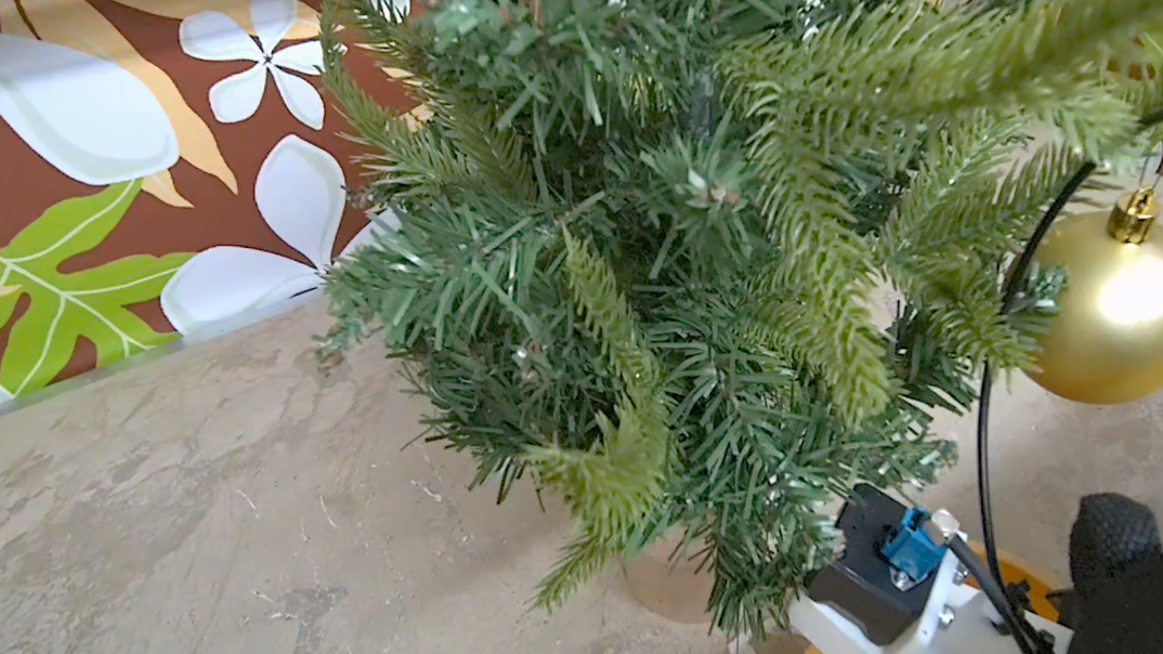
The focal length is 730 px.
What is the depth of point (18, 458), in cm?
45.8
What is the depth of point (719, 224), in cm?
16.4
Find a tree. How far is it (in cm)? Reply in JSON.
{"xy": [717, 138], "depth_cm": 18.6}
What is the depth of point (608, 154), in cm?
17.2
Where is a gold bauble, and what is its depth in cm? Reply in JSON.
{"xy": [1128, 327], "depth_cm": 21.5}
